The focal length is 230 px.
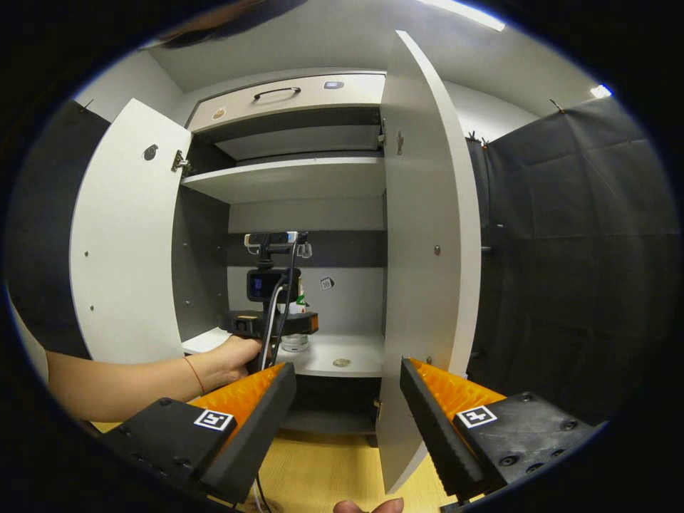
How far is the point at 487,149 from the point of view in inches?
39.04

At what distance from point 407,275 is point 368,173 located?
319 millimetres

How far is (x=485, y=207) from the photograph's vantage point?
1009 mm

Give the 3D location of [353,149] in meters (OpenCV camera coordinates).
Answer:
(0.037, -0.389, 0.654)

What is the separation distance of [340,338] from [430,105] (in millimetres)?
612

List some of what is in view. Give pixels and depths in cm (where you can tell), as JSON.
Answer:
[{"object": "small round flat disc", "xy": [340, 362], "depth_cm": 43.7}, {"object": "handle", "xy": [277, 92]}]

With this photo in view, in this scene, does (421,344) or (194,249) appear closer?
(421,344)

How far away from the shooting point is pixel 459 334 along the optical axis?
0.406 ft

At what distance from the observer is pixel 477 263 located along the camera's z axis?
0.409 feet

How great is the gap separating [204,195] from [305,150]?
1.145 ft

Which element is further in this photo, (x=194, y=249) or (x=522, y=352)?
(x=522, y=352)

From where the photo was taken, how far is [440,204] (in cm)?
15.6

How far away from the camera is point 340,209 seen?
684 millimetres

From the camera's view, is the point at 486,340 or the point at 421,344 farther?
the point at 486,340

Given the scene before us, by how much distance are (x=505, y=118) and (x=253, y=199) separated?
2.152m

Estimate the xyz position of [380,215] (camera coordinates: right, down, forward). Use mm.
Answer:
(119, -143, 680)

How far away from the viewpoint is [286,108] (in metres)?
0.399

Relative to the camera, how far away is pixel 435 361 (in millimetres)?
147
